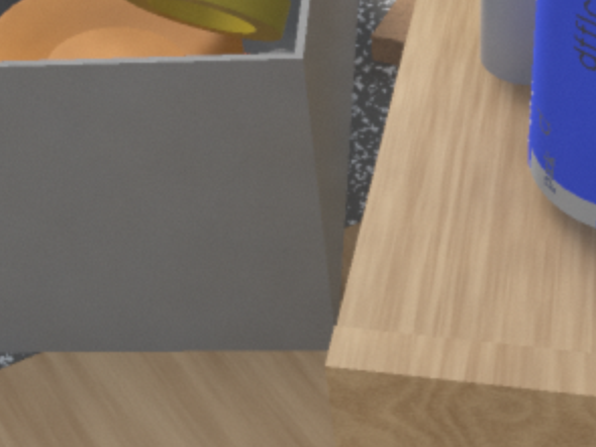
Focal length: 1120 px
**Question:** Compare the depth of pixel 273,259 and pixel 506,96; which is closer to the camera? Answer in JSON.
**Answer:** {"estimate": "pixel 506,96"}

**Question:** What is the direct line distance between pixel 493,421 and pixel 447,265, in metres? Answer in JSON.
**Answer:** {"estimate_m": 0.054}

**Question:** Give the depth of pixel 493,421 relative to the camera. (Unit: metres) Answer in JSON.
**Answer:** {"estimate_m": 0.352}

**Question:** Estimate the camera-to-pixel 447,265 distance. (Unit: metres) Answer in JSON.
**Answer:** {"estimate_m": 0.374}

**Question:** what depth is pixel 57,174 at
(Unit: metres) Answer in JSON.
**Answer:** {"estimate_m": 0.588}

